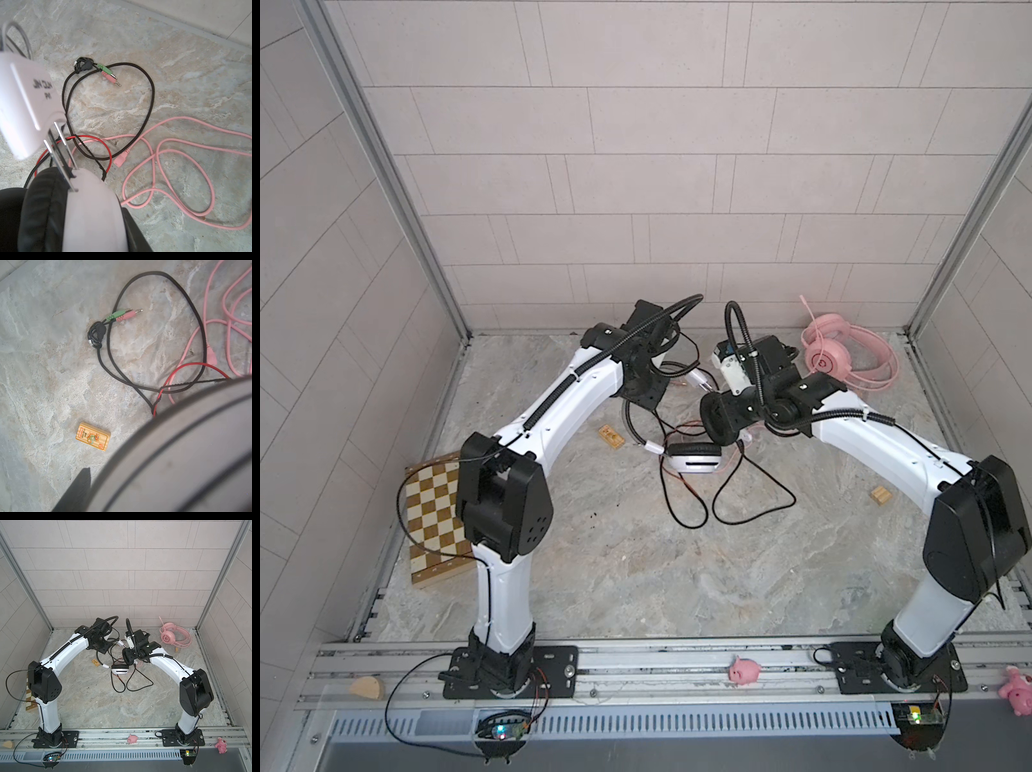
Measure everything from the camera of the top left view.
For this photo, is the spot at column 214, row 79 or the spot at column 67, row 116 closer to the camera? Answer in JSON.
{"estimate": "spot at column 67, row 116"}

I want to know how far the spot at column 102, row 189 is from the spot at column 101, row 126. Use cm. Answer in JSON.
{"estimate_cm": 20.0}

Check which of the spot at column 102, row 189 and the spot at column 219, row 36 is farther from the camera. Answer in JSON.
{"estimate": "spot at column 219, row 36"}

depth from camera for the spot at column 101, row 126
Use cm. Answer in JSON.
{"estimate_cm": 27.0}

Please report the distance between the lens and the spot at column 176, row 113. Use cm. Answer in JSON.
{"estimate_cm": 29.9}

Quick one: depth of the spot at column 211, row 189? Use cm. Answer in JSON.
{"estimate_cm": 26.9}

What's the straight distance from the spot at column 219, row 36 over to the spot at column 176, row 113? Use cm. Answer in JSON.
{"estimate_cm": 19.7}

